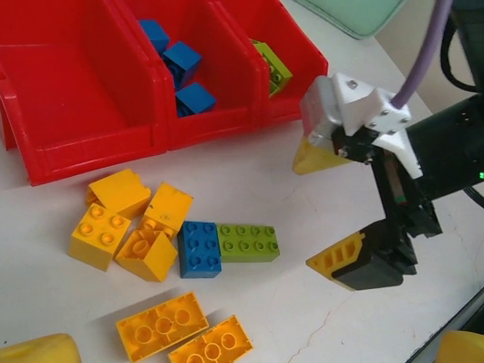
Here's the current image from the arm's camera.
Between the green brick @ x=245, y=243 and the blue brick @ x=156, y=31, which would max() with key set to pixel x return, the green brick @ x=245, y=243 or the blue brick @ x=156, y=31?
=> the green brick
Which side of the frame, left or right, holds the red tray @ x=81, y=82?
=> left
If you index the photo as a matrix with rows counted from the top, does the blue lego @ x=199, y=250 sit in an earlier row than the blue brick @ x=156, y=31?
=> no
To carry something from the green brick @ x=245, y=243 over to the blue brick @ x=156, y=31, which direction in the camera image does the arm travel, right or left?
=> left
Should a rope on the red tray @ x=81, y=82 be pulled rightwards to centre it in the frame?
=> yes
